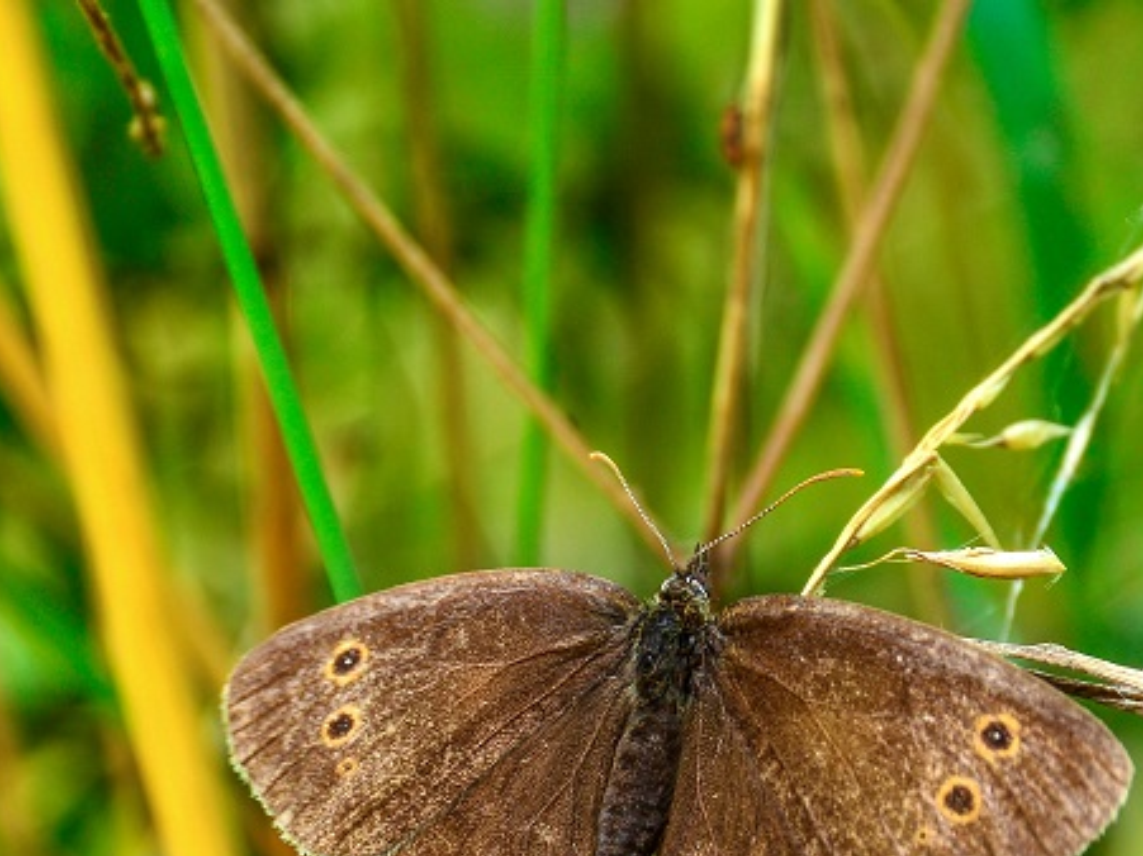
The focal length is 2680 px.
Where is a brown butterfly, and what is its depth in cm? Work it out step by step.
Location: (667, 773)
Edges: (242, 773), (1108, 811)
Size in pixels = √((1108 − 242)² + (811 − 773)²) = 867 px
Real size ≈ 4.2 cm
Distance = focal length × real size / size in pixels = 2680 × 4.2 / 867 = 13.0 cm
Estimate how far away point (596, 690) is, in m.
0.145
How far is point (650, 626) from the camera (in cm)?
14.4
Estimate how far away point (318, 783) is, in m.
0.131
